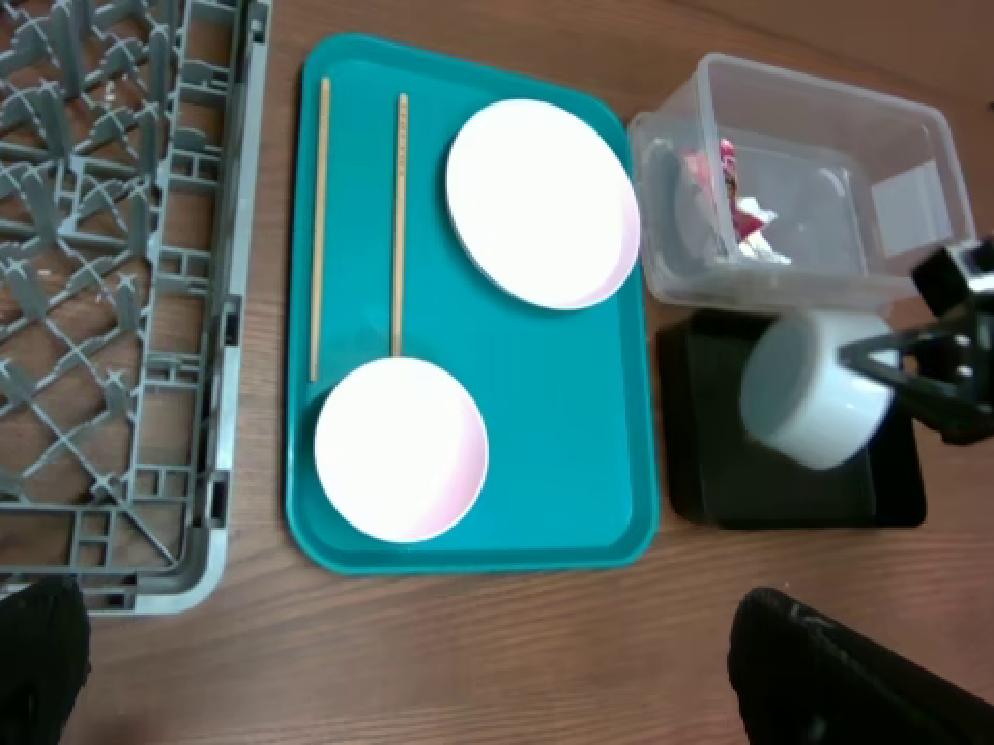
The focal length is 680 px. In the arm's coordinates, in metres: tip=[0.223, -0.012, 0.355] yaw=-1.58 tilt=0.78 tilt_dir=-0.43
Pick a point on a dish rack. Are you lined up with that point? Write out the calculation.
Dish rack: at (3, 143)
Going straight down, the gripper lands at: (210, 556)
Offset right in the picture ~ -0.136 m
Offset up in the picture ~ 0.245 m
Picture right, in the arm's axes = (cos(yaw), sin(yaw)) = (cos(-1.58), sin(-1.58)) = (-0.009, -1.000)
Picture up, in the arm's axes = (-sin(yaw), cos(yaw)) = (1.000, -0.009)
Move = offset right * picture right + offset up * picture up = -0.136 * (-0.009, -1.000) + 0.245 * (1.000, -0.009) = (0.246, 0.134) m
New position = tip + move = (0.223, -0.012) + (0.246, 0.134) = (0.469, 0.122) m
Length of the move = sqrt(0.246**2 + 0.134**2) = 0.280 m
Lined up (within 0.02 m)? 0.280 >= 0.02, so no
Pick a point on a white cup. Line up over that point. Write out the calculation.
White cup: at (812, 404)
Going straight down, the gripper lands at: (210, 556)
Offset right in the picture ~ 0.369 m
Offset up in the picture ~ 0.097 m
Picture right, in the arm's axes = (cos(yaw), sin(yaw)) = (cos(-1.58), sin(-1.58)) = (-0.009, -1.000)
Picture up, in the arm's axes = (-sin(yaw), cos(yaw)) = (1.000, -0.009)
Move = offset right * picture right + offset up * picture up = 0.369 * (-0.009, -1.000) + 0.097 * (1.000, -0.009) = (0.094, -0.370) m
New position = tip + move = (0.223, -0.012) + (0.094, -0.370) = (0.317, -0.382) m
Length of the move = sqrt(0.094**2 + (-0.370)**2) = 0.382 m
Already lined up (within 0.02 m)? 0.382 >= 0.02, so no
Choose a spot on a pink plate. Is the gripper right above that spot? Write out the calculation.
Pink plate: at (402, 435)
Going straight down, the gripper lands at: (210, 556)
Offset right in the picture ~ 0.130 m
Offset up in the picture ~ 0.079 m
Picture right, in the arm's axes = (cos(yaw), sin(yaw)) = (cos(-1.58), sin(-1.58)) = (-0.009, -1.000)
Picture up, in the arm's axes = (-sin(yaw), cos(yaw)) = (1.000, -0.009)
Move = offset right * picture right + offset up * picture up = 0.130 * (-0.009, -1.000) + 0.079 * (1.000, -0.009) = (0.078, -0.131) m
New position = tip + move = (0.223, -0.012) + (0.078, -0.131) = (0.301, -0.143) m
Length of the move = sqrt(0.078**2 + (-0.131)**2) = 0.152 m
Lined up (within 0.02 m)? 0.152 >= 0.02, so no
